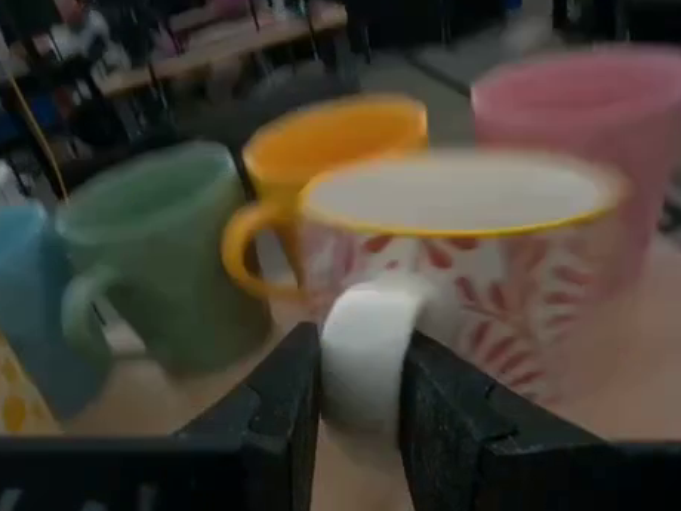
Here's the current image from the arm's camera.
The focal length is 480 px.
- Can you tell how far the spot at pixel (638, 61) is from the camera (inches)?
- 9.0in
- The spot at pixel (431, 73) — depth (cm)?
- 393.7cm
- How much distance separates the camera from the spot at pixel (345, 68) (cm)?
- 268.5cm
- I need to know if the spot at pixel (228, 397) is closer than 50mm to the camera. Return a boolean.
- false
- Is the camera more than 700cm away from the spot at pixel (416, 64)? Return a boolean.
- false
